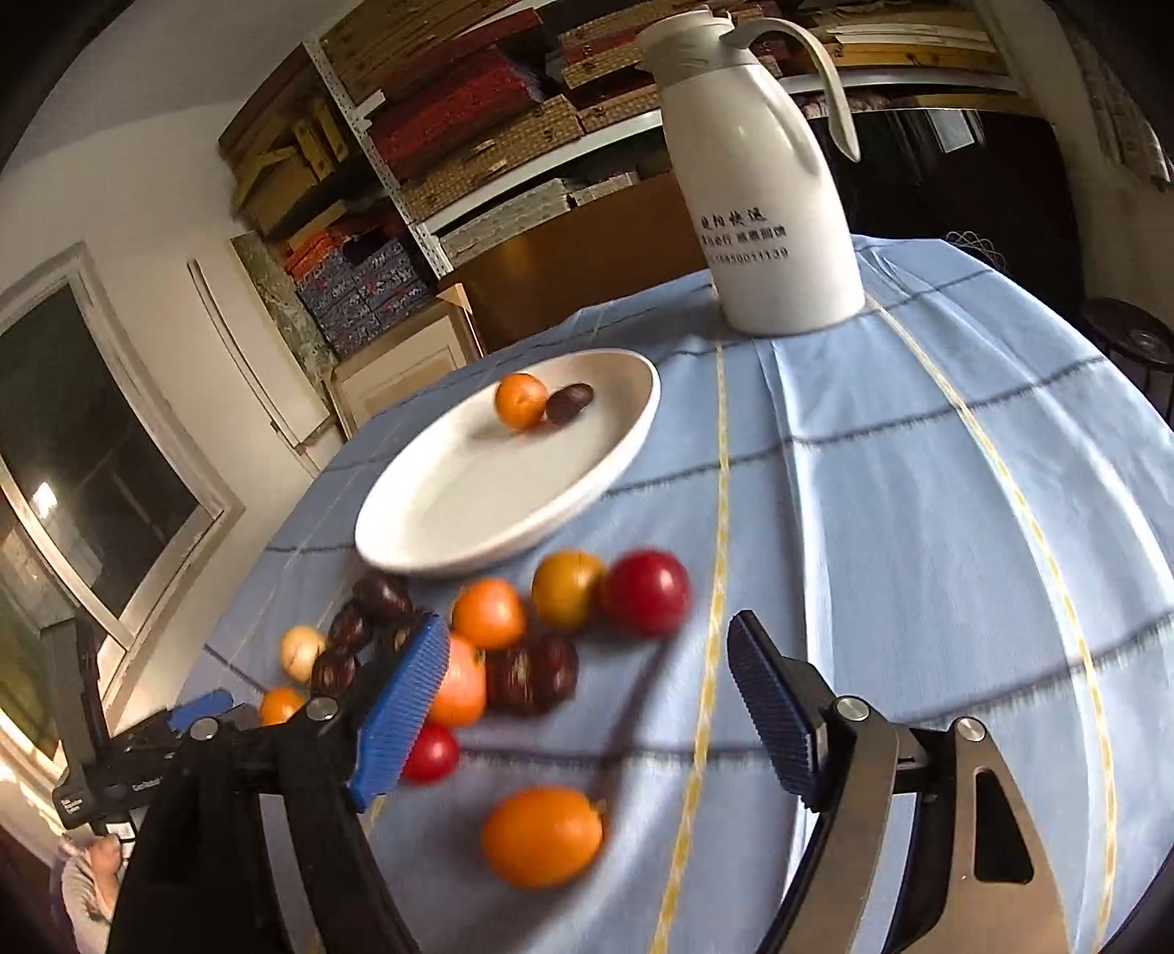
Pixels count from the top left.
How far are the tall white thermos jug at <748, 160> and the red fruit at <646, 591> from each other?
approx 12.5 inches
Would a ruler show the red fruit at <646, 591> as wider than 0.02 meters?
Yes.
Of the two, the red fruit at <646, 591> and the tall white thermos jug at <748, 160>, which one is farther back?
The tall white thermos jug is farther.
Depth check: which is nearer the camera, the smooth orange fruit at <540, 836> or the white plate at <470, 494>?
It looks like the smooth orange fruit is nearer.
